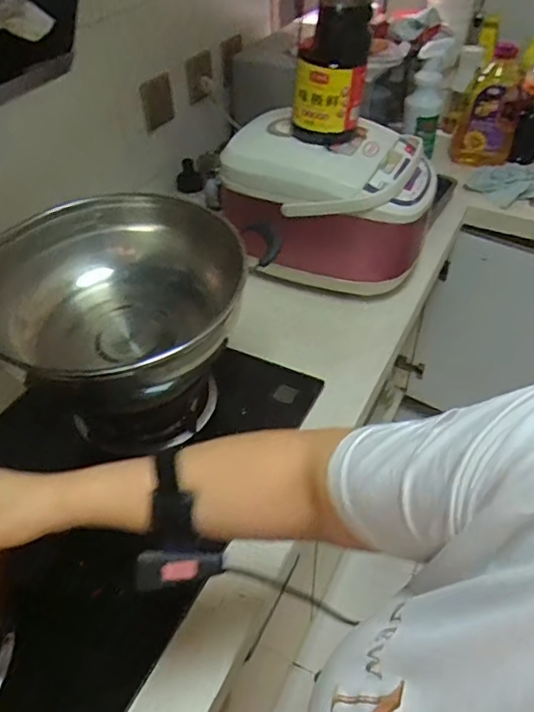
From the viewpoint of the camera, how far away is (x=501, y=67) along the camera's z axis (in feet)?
4.429

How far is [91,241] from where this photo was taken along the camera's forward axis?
77.8 centimetres

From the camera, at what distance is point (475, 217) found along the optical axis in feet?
4.368

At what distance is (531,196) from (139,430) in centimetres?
110.0

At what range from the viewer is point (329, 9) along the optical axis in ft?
2.892

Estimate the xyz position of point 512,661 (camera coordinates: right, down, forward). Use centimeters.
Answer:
(10.3, 12.8, 23.6)

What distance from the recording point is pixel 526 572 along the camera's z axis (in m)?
0.250

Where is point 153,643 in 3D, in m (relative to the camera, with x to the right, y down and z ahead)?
(-0.165, 0.415, 0.812)

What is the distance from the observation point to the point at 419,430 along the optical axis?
351 mm

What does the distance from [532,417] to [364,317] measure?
795 mm

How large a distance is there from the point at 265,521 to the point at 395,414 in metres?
1.561

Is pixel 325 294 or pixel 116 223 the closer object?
pixel 116 223

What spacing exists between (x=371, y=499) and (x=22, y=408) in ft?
1.975

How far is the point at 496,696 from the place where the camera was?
0.776ft

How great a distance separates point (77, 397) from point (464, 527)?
62.3cm

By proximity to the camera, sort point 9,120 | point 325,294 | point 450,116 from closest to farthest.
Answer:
point 325,294, point 9,120, point 450,116

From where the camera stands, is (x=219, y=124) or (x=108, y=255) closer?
(x=108, y=255)

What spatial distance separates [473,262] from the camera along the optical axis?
55.86 inches

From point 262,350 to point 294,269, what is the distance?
0.190 meters

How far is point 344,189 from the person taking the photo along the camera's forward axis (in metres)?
0.889

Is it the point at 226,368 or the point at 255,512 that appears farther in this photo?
the point at 226,368

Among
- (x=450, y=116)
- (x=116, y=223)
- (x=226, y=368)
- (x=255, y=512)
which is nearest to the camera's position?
(x=255, y=512)

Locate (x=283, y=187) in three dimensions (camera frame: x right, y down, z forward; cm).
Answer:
(2.9, -28.5, 95.1)
